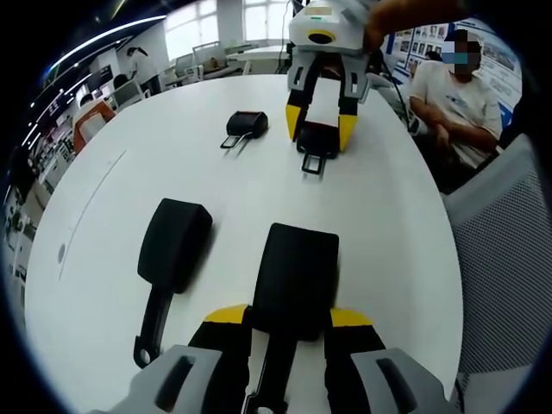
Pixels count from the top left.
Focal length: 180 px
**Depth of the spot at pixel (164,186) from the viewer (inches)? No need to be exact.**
Somewhere near 7 in.

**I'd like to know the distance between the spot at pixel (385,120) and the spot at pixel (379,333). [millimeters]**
I get 375 mm.

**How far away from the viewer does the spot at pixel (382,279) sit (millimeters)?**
I'd say 134 mm.

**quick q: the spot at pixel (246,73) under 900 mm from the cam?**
no

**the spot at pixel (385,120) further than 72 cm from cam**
no

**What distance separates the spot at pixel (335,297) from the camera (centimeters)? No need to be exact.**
Around 13 cm.

